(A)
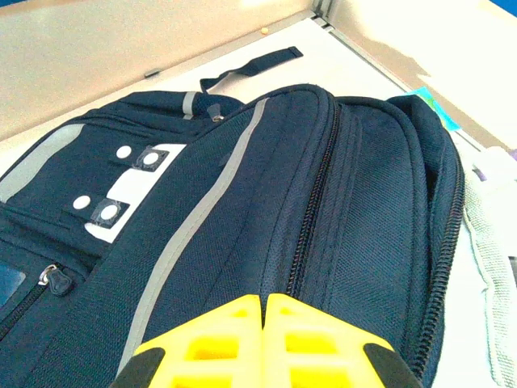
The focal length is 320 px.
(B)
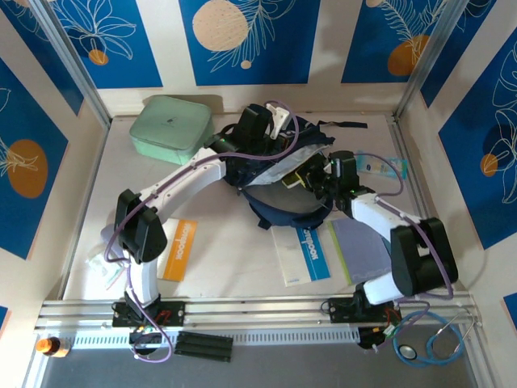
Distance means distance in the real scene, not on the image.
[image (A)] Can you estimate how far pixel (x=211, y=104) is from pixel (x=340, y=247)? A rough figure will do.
11 inches

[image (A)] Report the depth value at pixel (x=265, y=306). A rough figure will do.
3 inches

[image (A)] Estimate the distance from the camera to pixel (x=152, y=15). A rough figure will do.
16 inches

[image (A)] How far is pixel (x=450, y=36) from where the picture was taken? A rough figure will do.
20 inches

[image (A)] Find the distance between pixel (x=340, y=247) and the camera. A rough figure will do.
5 inches

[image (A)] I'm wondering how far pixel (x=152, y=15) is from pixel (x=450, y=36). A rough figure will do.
18 inches

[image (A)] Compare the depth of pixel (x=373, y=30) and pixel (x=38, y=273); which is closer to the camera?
Pixel (x=38, y=273)

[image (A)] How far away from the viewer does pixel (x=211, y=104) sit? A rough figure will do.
14 inches

